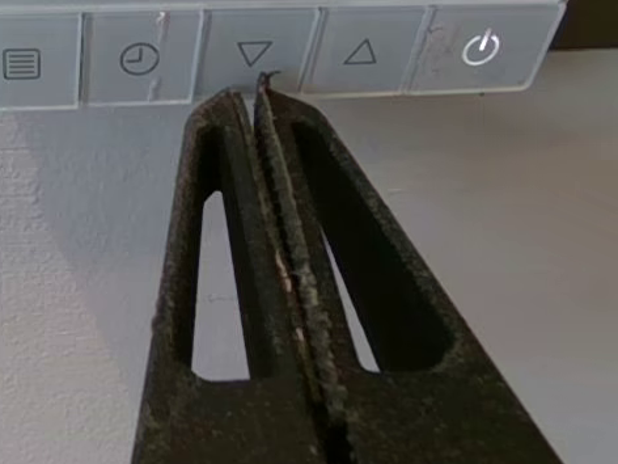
- true distance the down-arrow button seen at (255, 54) to pixel (17, 454) (inches): 4.8
- true distance pixel (460, 30) to pixel (233, 85) (inches): 1.3
- true distance pixel (148, 143) to pixel (485, 414) (inches): 3.2
- true distance pixel (287, 324) to pixel (453, 112) (inches): 3.2
- pixel (453, 112) behind the down-arrow button seen at (255, 54) (depth) (inches): 1.7
- pixel (460, 30) behind pixel (287, 324) (depth) (inches): 1.4
- pixel (148, 143) range from camera (inches): 5.7
